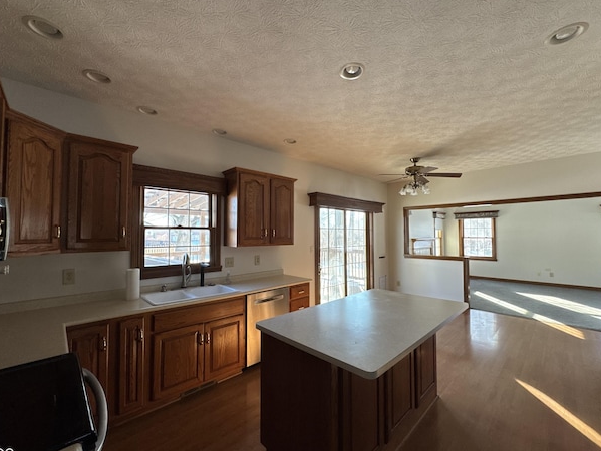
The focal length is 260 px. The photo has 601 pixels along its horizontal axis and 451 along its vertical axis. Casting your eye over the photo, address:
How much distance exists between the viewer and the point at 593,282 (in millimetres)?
6451

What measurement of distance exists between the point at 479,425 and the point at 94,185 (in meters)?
3.58

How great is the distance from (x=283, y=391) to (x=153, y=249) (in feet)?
6.50

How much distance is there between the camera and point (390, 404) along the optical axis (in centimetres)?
173

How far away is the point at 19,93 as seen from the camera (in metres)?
2.09

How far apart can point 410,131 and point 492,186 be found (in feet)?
8.79

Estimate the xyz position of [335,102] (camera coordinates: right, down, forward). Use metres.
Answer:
(0.31, -1.08, 2.31)

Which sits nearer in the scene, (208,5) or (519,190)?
(208,5)

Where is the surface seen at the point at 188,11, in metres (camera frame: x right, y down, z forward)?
(-0.58, -1.11, 1.38)

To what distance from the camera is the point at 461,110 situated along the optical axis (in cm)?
245

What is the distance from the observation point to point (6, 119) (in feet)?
5.40

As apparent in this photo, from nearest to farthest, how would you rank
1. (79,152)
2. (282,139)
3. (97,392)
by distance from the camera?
(97,392) → (79,152) → (282,139)

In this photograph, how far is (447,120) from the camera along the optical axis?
2670 mm

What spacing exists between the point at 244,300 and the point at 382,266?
383 centimetres

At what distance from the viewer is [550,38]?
1.51 meters

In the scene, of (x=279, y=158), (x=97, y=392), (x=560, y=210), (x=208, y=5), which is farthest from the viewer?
(x=560, y=210)

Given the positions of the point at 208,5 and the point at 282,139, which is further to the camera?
the point at 282,139

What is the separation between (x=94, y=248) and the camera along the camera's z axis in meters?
2.15

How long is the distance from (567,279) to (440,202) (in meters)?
5.00

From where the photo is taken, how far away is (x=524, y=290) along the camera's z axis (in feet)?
21.6

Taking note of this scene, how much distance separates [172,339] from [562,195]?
5.51 m

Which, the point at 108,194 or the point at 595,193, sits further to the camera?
the point at 595,193

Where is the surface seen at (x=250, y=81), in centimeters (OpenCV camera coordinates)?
(-38, -110, 201)
